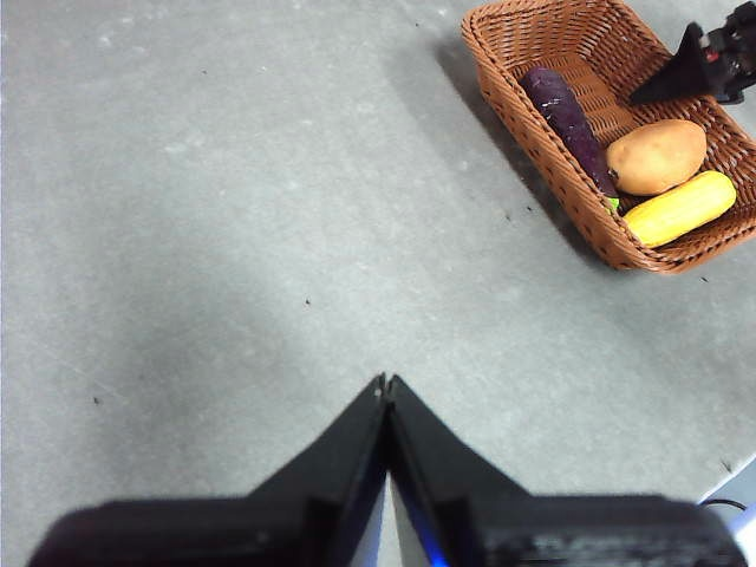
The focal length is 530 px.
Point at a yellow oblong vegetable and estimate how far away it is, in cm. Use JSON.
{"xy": [685, 209], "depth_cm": 42.2}
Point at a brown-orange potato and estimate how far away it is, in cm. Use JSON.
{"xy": [656, 157], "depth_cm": 43.1}
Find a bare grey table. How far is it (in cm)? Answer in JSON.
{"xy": [238, 213], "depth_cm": 41.5}
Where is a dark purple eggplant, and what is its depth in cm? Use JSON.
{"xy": [567, 116], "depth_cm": 45.9}
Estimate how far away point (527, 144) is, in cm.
46.9
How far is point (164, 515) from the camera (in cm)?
5.5
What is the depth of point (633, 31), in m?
0.506
